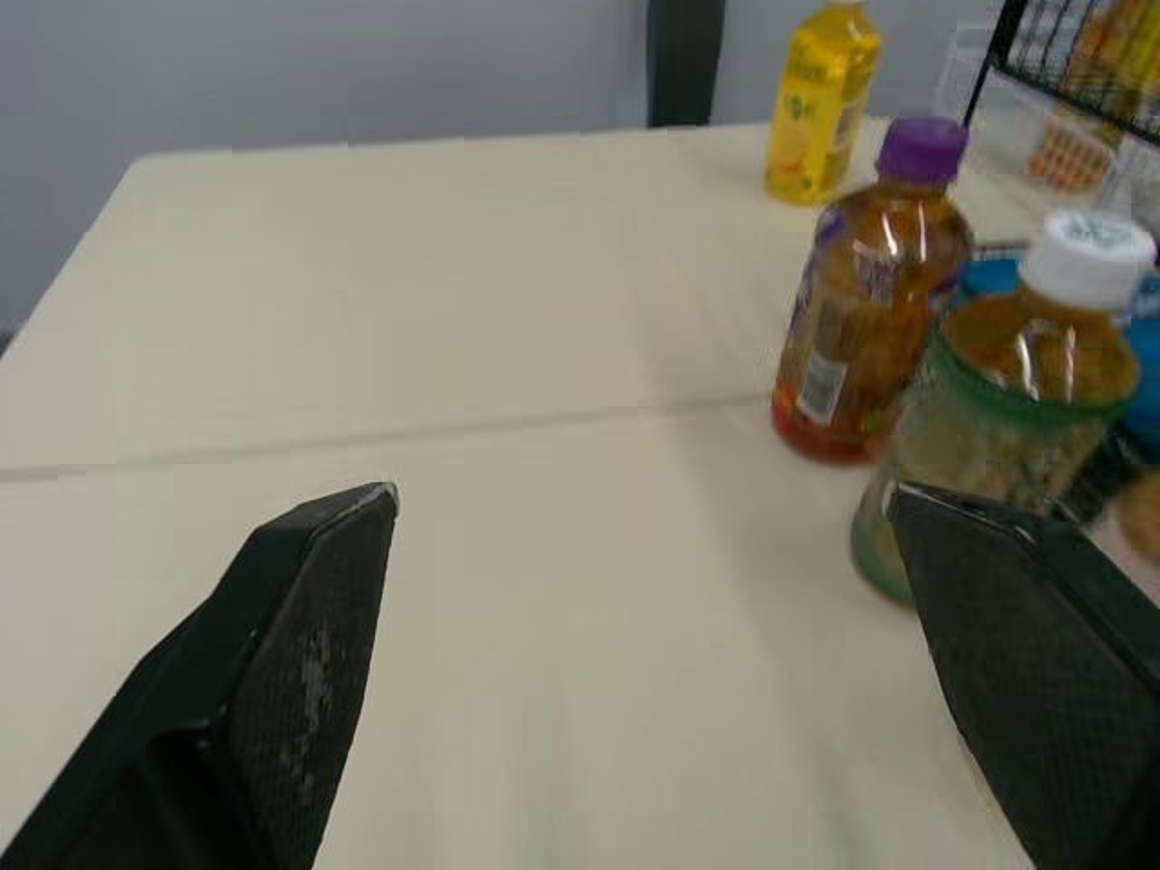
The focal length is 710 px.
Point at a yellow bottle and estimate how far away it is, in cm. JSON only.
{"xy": [831, 64], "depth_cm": 47.9}
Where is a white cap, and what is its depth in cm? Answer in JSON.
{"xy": [1090, 261], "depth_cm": 19.4}
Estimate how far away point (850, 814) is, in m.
0.228
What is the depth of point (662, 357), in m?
0.407
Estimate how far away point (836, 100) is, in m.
0.492
